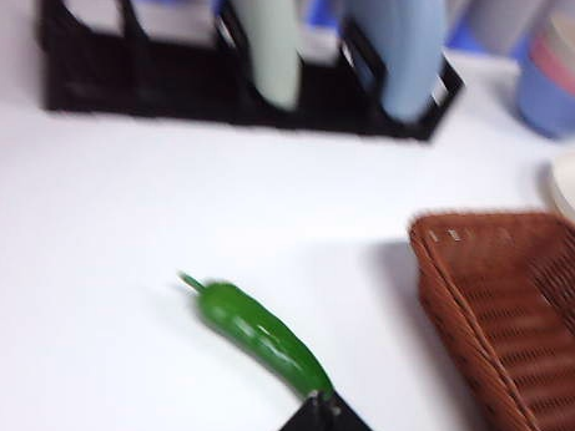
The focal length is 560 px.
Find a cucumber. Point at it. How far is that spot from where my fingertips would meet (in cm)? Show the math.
Where the fingertips would meet: pixel (324, 411), depth ≈ 13.3 cm
Cucumber: pixel (263, 338), depth ≈ 36.9 cm
Ahead = object depth - fingertip depth = 36.9 - 13.3 = 23.6 cm
Right of the fingertips ≈ -4.0 cm
Down from the fingertips ≈ 0.0 cm
Total distance = √(ahead² + right² + down²) = √(23.6² + (-4.0)² + 0.0²) = 23.9 cm
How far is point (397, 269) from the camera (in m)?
0.500
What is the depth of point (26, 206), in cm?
40.6
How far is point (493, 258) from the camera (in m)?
0.498
